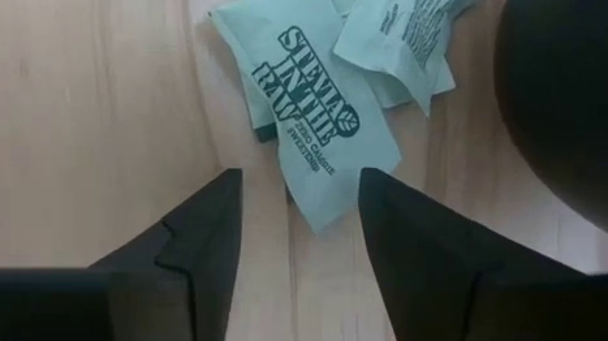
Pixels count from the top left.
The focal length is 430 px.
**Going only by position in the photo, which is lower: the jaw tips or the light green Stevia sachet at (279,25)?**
the jaw tips

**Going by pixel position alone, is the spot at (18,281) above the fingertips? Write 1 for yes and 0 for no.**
0

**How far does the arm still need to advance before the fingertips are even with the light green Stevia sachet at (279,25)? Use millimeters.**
11 millimeters

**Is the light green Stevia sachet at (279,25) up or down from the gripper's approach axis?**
up

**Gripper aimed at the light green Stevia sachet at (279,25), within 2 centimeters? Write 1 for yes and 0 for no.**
0

